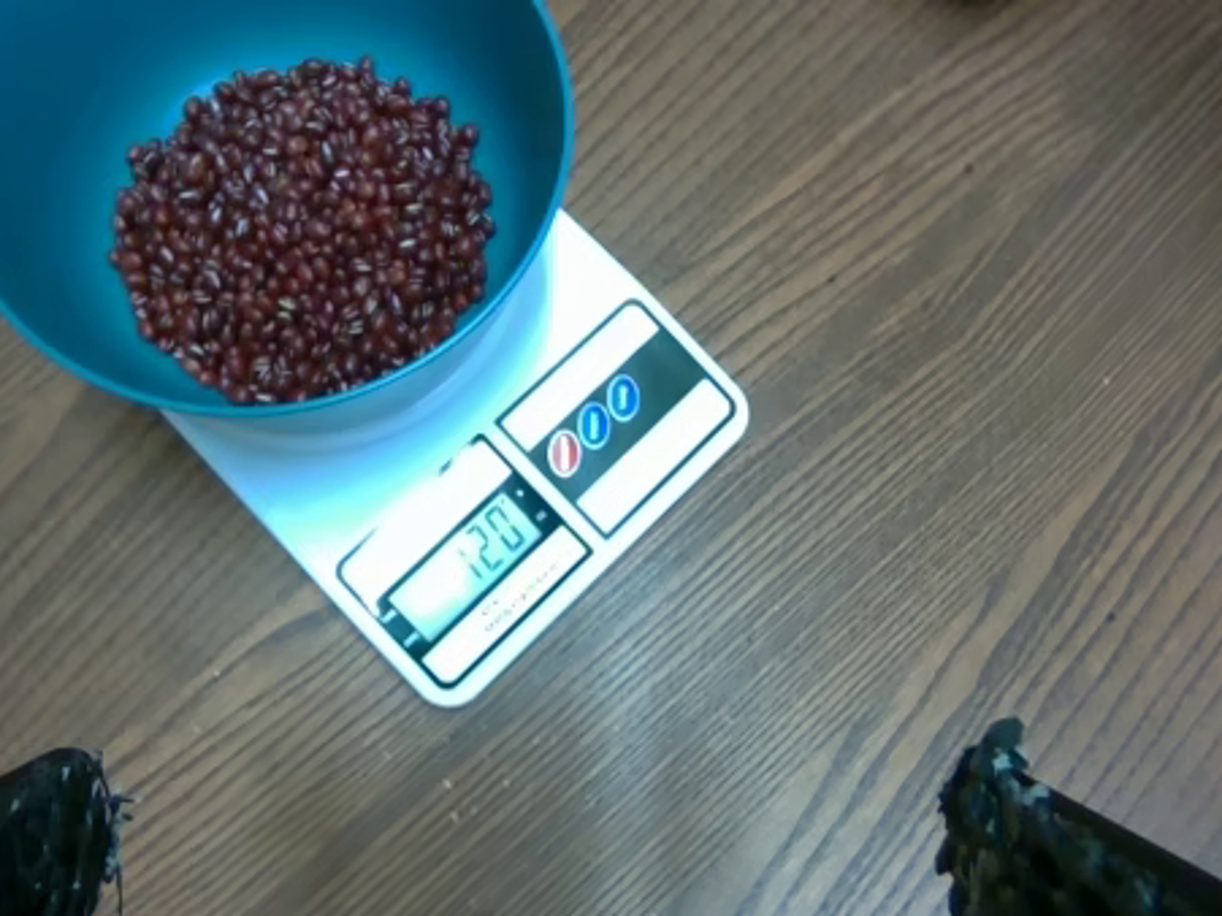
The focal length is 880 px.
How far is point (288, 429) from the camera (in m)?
0.284
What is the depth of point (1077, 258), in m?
0.345
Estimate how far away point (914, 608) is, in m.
0.314
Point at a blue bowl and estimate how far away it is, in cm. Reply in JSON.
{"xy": [20, 166], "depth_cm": 25.3}
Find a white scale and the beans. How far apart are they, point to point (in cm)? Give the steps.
White scale: pixel (543, 475), depth ≈ 30.1 cm
Beans: pixel (304, 234), depth ≈ 27.7 cm
Gap across the image ≈ 10.7 cm
Depth gap = 30.1 - 27.7 = 2.4 cm
Distance = √(gap across the image² + depth gap²) = √(10.7² + 2.4²) = 11.0 cm
